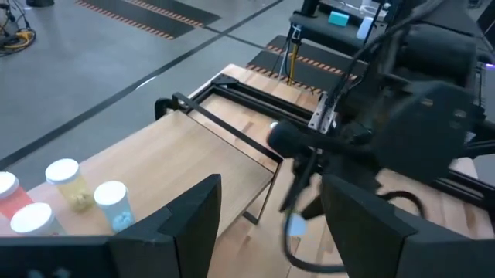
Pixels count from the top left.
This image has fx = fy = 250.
After exchanging the two side halves of this picture, would the right half contain the yellow medicine bottle at (63, 174)? Yes
If I rotate the picture 90 degrees clockwise, is the gripper above or below the round white cap at (9, 184)? Below
Swiping the yellow medicine bottle at (63, 174) away from the gripper: right or left, from the camera's view? Left
Which direction, right or left, do you sweep the round white cap at (9, 184) to get it farther from the gripper, as the camera sees it? Left
